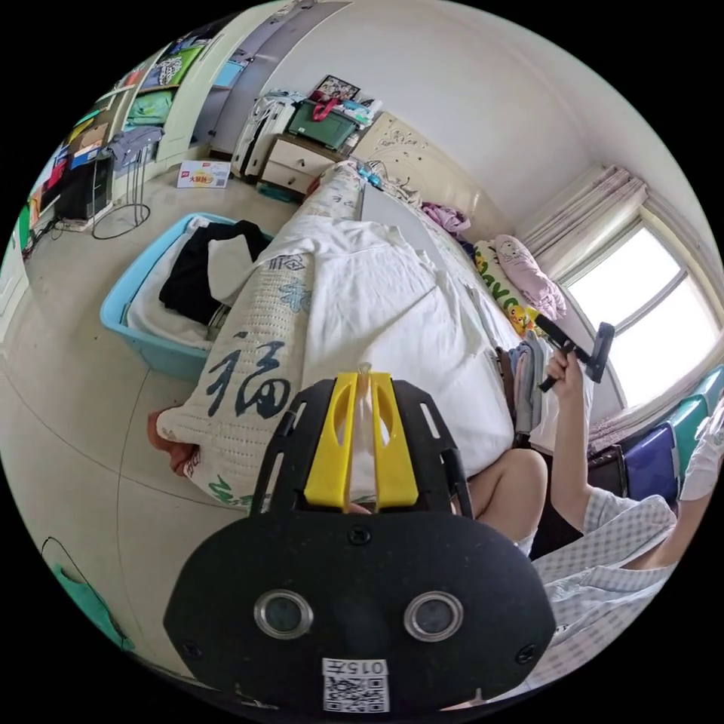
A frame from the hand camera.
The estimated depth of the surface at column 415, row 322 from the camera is 43.3 cm.
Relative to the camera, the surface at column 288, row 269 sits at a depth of 33.3 cm.
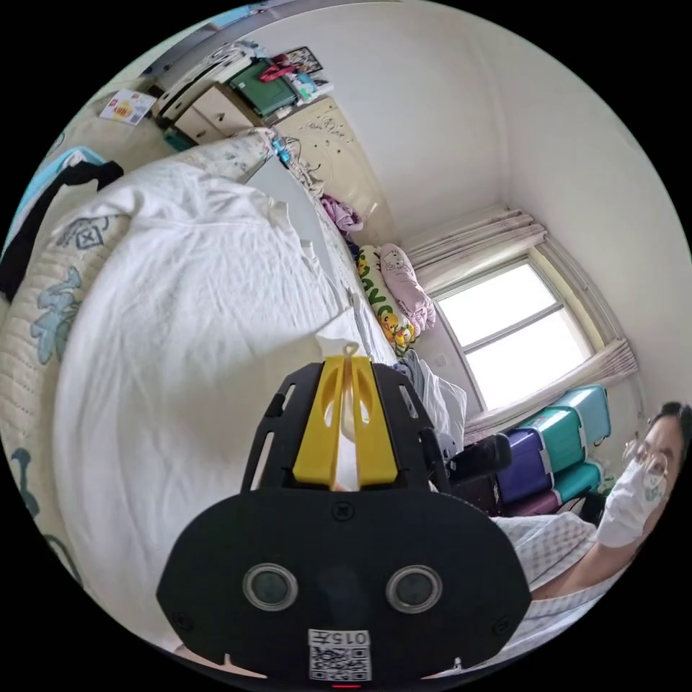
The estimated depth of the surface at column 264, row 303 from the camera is 28.1 cm.
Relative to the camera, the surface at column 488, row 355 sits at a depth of 188.6 cm.
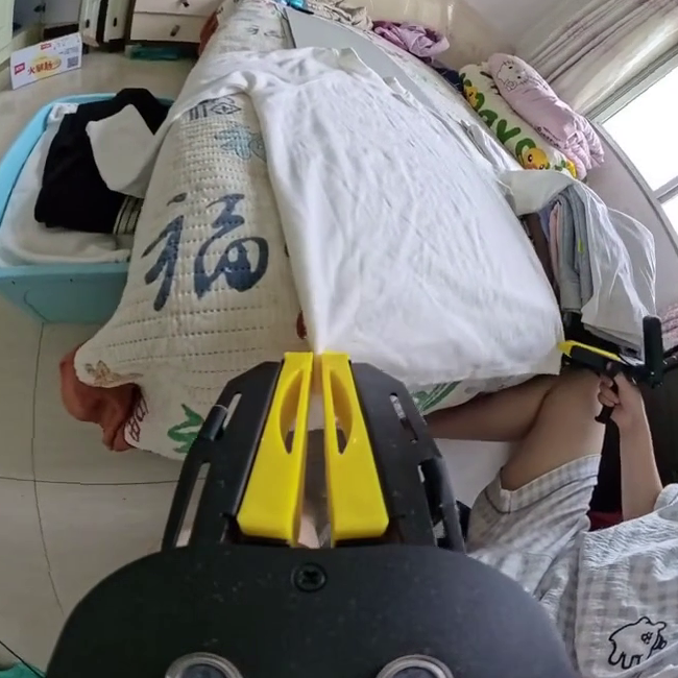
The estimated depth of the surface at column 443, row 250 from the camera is 32.4 cm.
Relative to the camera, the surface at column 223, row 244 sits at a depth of 20.2 cm.
